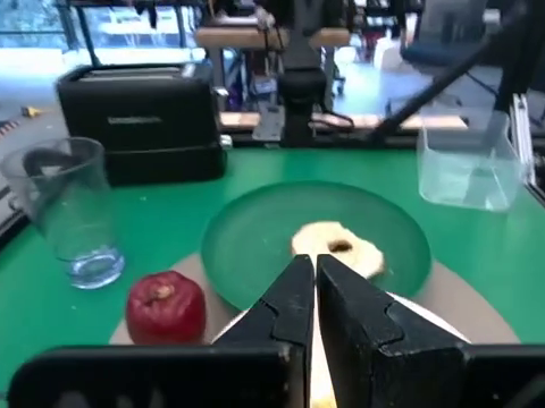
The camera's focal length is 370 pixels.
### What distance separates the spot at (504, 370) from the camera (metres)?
0.035

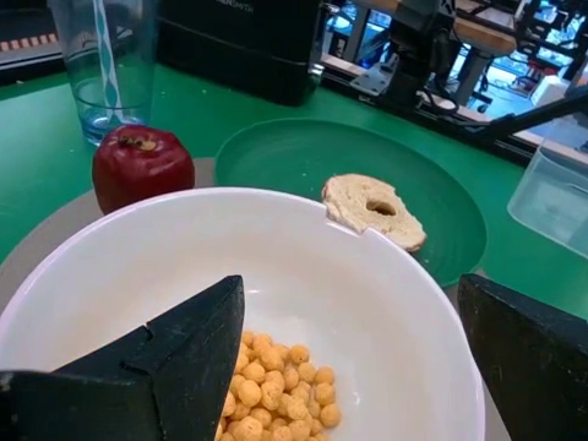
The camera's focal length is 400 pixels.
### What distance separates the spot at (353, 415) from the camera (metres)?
0.215

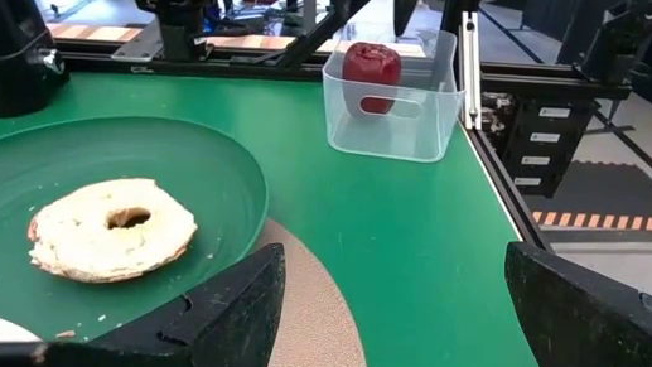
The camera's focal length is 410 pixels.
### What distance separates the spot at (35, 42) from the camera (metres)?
0.478

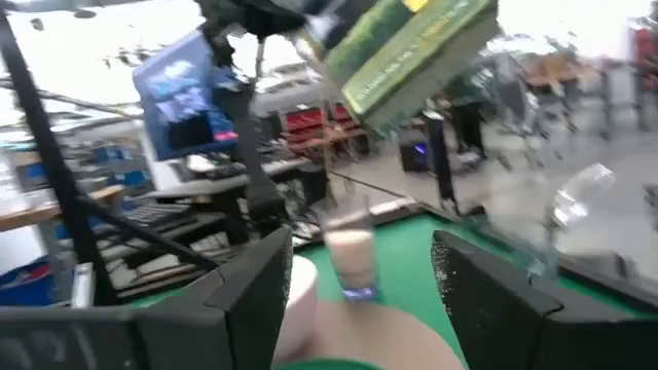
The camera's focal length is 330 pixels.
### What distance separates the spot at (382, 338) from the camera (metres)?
0.407

